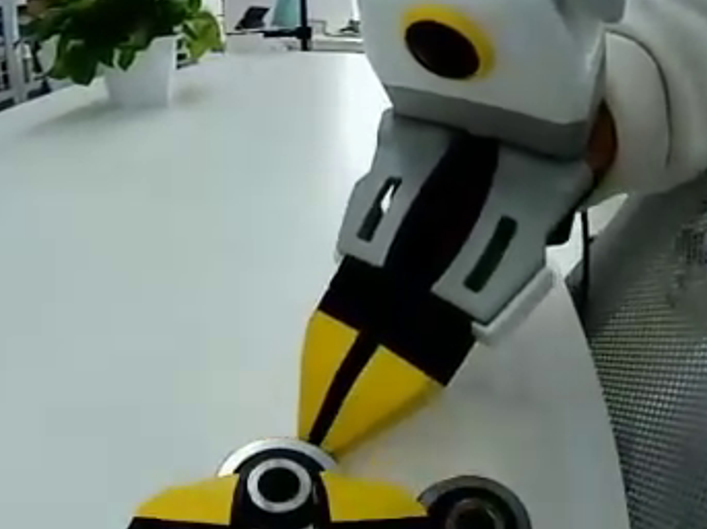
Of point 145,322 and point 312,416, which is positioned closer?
point 312,416

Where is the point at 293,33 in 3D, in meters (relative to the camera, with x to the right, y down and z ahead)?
(-0.256, -1.110, 1.873)

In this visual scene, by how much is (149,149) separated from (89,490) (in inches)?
17.03

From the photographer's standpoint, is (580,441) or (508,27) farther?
(580,441)

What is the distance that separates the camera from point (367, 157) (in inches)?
17.93

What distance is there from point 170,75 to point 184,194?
0.499m

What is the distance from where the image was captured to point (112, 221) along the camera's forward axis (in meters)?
0.302

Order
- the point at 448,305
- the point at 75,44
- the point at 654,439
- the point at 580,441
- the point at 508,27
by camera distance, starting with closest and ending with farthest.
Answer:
the point at 508,27 < the point at 448,305 < the point at 580,441 < the point at 654,439 < the point at 75,44

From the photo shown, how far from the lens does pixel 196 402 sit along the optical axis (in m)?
0.168

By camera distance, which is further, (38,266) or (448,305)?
(38,266)

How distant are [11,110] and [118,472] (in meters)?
1.204

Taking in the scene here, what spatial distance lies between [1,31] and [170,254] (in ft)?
9.797

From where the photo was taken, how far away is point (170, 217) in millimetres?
311

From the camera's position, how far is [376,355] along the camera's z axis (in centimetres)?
14.7

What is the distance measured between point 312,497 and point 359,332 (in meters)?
0.059

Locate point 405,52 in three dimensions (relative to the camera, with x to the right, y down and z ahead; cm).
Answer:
(1.6, -6.1, 11.4)

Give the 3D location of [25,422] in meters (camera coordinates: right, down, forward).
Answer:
(-0.140, 0.069, 0.140)

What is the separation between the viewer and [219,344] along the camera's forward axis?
200mm

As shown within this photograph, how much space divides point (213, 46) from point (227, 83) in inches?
8.94

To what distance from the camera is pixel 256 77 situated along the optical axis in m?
0.971

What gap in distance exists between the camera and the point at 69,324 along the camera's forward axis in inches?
7.82

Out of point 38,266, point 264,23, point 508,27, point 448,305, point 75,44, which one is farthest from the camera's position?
point 264,23

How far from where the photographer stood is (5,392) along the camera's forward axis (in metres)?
0.151
